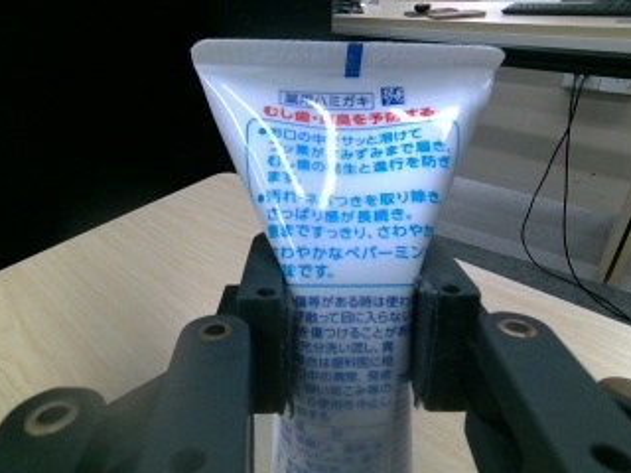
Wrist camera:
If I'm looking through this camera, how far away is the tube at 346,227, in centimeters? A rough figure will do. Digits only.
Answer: 8
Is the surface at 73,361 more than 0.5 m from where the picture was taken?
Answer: no
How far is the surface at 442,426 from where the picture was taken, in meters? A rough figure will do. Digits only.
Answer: 0.29
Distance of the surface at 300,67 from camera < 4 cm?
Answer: no
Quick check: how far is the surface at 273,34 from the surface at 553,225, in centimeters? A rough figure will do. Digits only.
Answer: 105
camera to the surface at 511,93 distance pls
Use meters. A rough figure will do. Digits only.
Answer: 1.28
